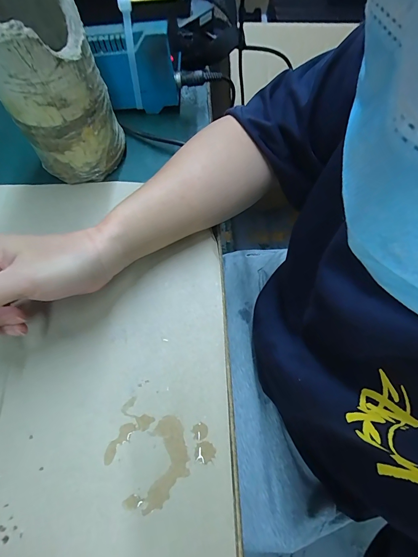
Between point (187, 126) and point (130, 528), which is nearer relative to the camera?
point (130, 528)

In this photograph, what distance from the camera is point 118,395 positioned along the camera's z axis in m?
0.258

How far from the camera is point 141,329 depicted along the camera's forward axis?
0.925 feet

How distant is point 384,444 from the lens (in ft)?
0.606

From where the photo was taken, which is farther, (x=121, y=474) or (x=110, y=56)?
(x=110, y=56)

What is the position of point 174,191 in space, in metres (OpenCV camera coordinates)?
(-0.032, -0.077, 0.277)

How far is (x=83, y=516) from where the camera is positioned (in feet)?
0.725

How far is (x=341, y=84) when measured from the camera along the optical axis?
257 mm

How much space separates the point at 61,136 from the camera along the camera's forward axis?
0.297 meters

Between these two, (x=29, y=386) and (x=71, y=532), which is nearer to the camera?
(x=71, y=532)

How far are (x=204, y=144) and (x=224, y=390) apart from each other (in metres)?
0.232

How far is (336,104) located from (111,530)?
379 mm

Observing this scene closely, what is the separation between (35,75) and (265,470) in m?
0.499

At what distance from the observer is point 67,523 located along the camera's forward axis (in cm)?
21.9

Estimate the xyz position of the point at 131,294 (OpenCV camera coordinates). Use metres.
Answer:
(-0.076, 0.017, 0.296)

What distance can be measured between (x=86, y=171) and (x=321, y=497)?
50.6cm

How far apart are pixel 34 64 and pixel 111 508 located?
0.345m

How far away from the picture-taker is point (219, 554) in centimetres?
21.3

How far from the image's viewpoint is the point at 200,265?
1.028ft

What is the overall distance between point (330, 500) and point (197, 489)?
264 mm

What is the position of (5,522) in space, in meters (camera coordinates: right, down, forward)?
(-0.153, 0.183, 0.217)

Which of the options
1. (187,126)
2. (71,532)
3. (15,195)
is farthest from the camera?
(187,126)

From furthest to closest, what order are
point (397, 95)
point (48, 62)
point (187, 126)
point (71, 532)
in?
point (187, 126)
point (48, 62)
point (71, 532)
point (397, 95)
